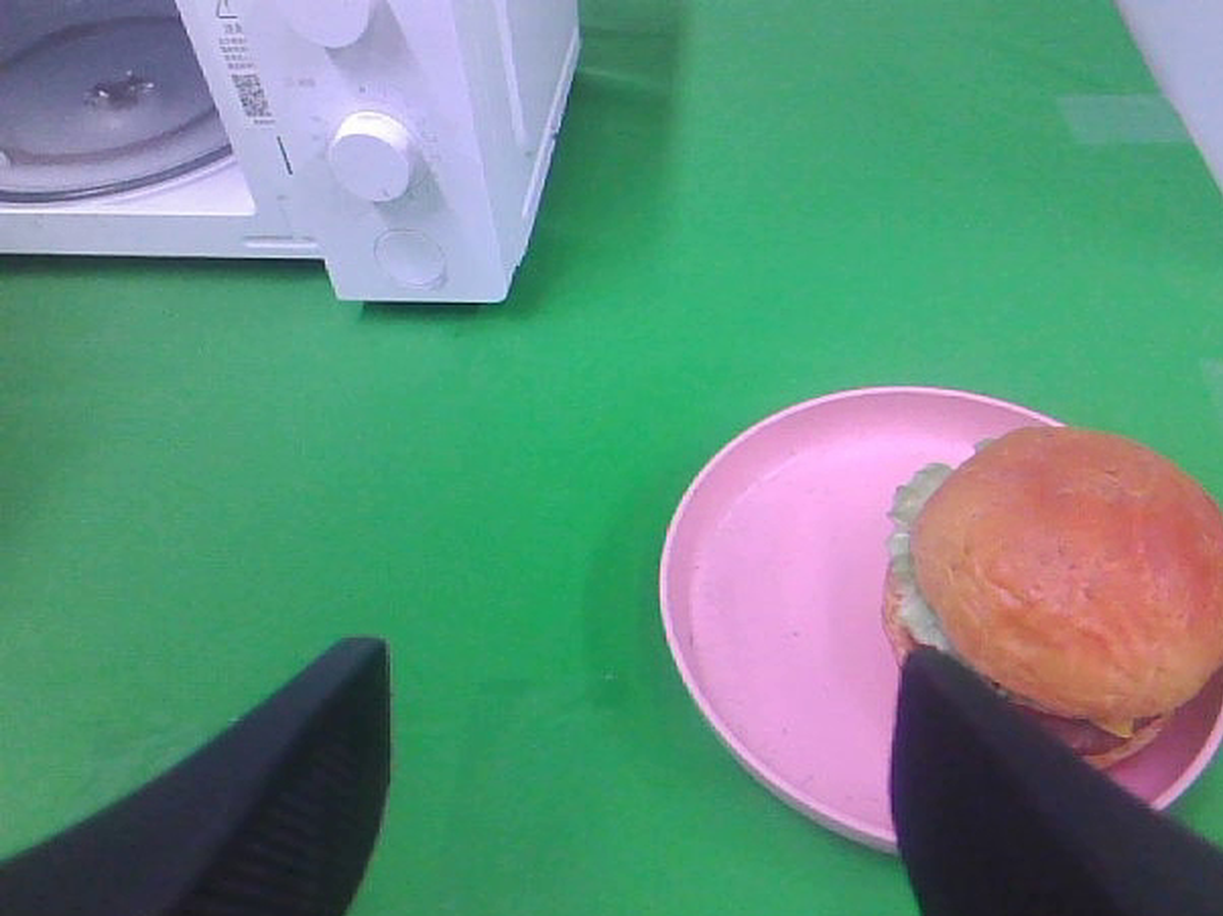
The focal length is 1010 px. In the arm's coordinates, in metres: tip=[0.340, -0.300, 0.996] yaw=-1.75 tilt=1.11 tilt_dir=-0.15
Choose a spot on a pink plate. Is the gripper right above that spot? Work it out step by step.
Pink plate: pixel (783, 590)
Spot straight below the gripper: below the picture
Offset right in the picture ~ 0.047 m
Offset up in the picture ~ 0.180 m
Picture right, in the arm's axes = (cos(yaw), sin(yaw)) = (cos(-1.75), sin(-1.75)) = (-0.178, -0.984)
Picture up, in the arm's axes = (-sin(yaw), cos(yaw)) = (0.984, -0.178)
Move = offset right * picture right + offset up * picture up = 0.047 * (-0.178, -0.984) + 0.180 * (0.984, -0.178) = (0.169, -0.078) m
Target = tip + move = (0.340, -0.300) + (0.169, -0.078) = (0.509, -0.378) m
Length of the move = sqrt(0.169**2 + (-0.078)**2) = 0.186 m
Lined up (within 0.02 m)? 0.186 >= 0.02, so no
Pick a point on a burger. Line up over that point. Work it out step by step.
Burger: pixel (1073, 565)
Spot straight below the gripper: below the picture
Offset right in the picture ~ 0.123 m
Offset up in the picture ~ 0.124 m
Picture right, in the arm's axes = (cos(yaw), sin(yaw)) = (cos(-1.75), sin(-1.75)) = (-0.178, -0.984)
Picture up, in the arm's axes = (-sin(yaw), cos(yaw)) = (0.984, -0.178)
Move = offset right * picture right + offset up * picture up = 0.123 * (-0.178, -0.984) + 0.124 * (0.984, -0.178) = (0.100, -0.143) m
Target = tip + move = (0.340, -0.300) + (0.100, -0.143) = (0.440, -0.443) m
Length of the move = sqrt(0.100**2 + (-0.143)**2) = 0.174 m
Already lined up (within 0.02 m)? 0.174 >= 0.02, so no
